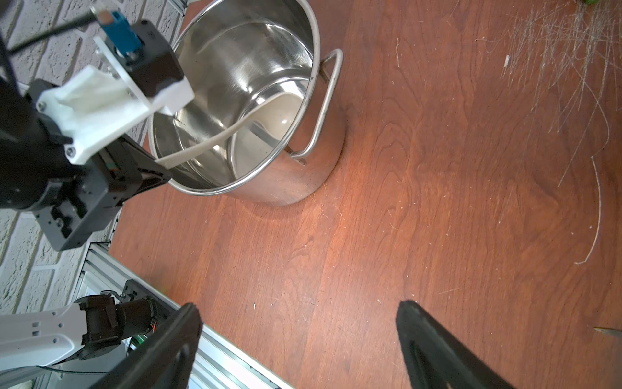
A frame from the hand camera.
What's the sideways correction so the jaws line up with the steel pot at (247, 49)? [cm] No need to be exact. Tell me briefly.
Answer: Should be 10 cm to the left.
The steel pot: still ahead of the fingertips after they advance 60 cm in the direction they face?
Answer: No.
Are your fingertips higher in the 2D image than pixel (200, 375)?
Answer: Yes.
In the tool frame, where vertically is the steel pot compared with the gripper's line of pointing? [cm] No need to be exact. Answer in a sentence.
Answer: I'd say 12 cm up.
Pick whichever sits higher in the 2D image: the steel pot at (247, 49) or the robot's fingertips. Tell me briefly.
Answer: In the 2D image, the steel pot at (247, 49) appears higher than the robot's fingertips.
